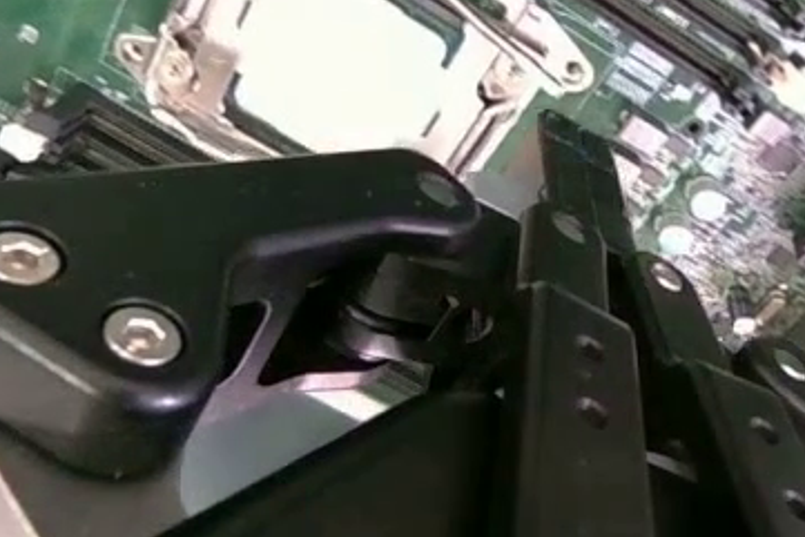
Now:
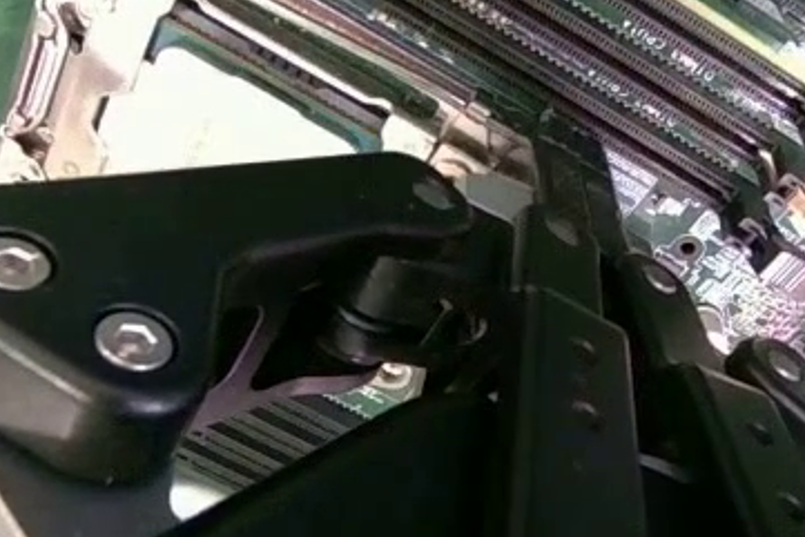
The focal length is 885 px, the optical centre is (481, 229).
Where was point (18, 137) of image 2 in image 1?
[176, 34]
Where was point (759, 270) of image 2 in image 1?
[748, 128]
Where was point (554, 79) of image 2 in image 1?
out of view
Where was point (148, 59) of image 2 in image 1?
out of view
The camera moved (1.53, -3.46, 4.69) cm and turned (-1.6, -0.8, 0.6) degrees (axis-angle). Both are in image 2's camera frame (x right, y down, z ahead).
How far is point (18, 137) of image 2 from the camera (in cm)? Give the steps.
Same point in image 1: (176, 34)
Lens distortion: small
Corrected for the turn = (176, 34) rotated by (1.6, 0.8, -0.6) degrees = (186, 12)
Shift in x = 186 - 18 = 168 px
Pixels from centre = 186 - 481 = -295 px
Depth = (focal length * move right - pixels from centre * move ahead) / shift = (885 * 1.53 - (-295) * 4.69) / 168 = (1354.05 - (-1383.55)) / 168 = 2737.6 / 168 = 16.3 cm
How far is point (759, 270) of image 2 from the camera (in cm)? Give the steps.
Same point in image 1: (748, 128)
Lens distortion: small
Corrected for the turn = (748, 128) rotated by (1.6, 0.8, -0.6) degrees = (761, 100)
Shift in y = 100 - 270 = -170 px
Pixels from centre = 100 - 229 = -129 px
Depth = (focal length * move down - pixels from centre * move ahead) / shift = (885 * (-3.46) - (-129) * 4.69) / (-170) = (-3062.1 - (-605.01)) / (-170) = -2457.09 / (-170) = 14.5 cm
